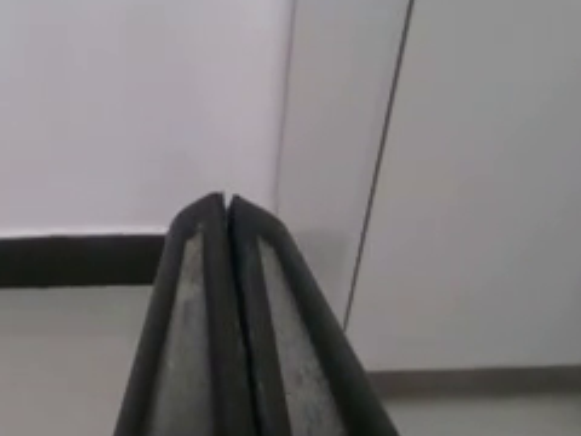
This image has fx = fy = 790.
[request] Check if pixel (54, 379) is closer to camera than pixel (393, 136).
[reply] No.
[request] How far off is pixel (349, 277) from whoever took this picture?
[reply] About 49.8 centimeters.
[request] how far is it pixel (574, 282) to pixel (177, 165)
[reply] About 31.8 centimeters.
[request] Of pixel (574, 282) and pixel (177, 165), which has the smaller depth?
[reply] Pixel (574, 282).
[request] What's the as-the-crow-flies distance from pixel (349, 277) to pixel (357, 49)?
[reply] About 14.5 centimeters.
[request] How far back from pixel (357, 49) is pixel (526, 316) along the optical axis?
[reply] About 13.1 centimeters.
